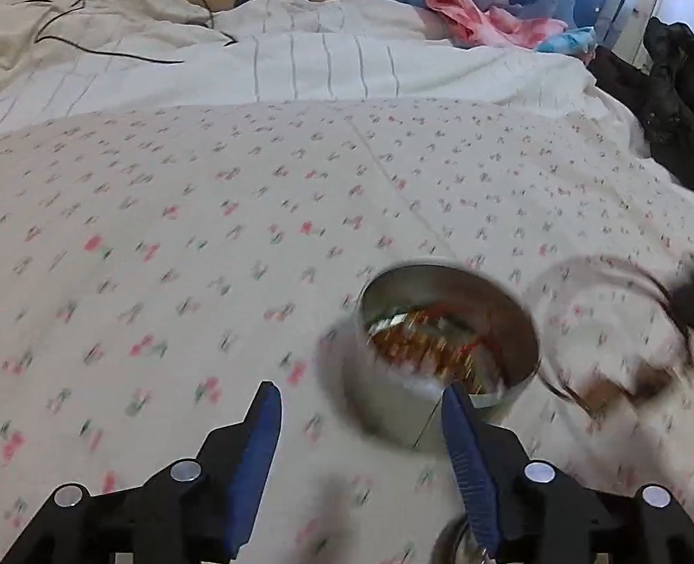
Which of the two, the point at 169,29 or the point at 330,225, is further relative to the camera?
the point at 169,29

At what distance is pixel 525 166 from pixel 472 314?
0.998 feet

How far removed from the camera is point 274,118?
418 millimetres

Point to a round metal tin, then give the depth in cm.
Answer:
(391, 405), 18.0 cm

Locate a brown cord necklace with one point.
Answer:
(656, 382)

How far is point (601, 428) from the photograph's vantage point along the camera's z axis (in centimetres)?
21.3

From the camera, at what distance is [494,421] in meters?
0.190

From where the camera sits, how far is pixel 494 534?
0.205ft

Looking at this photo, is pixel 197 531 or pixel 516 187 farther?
pixel 516 187

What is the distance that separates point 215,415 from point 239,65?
1.626ft

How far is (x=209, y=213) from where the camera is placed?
289mm

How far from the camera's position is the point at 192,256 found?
25.4 cm

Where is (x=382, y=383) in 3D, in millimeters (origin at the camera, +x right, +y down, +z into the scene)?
(15, 44, 177)

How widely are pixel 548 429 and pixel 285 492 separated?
154 millimetres

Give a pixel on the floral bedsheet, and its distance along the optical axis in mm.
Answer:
(94, 288), 213 mm

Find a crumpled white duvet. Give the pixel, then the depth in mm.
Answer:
[60,47], 459 mm

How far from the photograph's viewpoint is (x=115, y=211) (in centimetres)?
26.4

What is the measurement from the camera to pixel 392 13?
32.17 inches

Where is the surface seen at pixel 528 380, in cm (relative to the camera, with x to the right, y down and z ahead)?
(8.6, 4.6, 17.8)

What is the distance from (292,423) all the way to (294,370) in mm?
32

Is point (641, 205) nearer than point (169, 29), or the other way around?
point (641, 205)

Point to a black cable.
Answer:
(96, 51)
